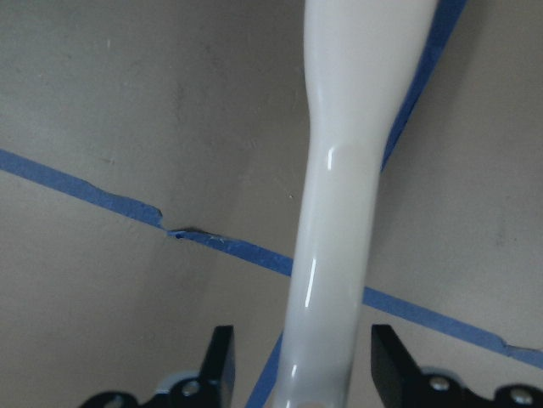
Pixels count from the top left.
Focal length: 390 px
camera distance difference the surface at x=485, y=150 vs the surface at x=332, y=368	4.3 cm
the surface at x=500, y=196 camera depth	18.2 cm
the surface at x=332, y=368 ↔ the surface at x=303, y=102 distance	10.7 cm
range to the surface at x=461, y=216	18.6 cm
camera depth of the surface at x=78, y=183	18.8 cm
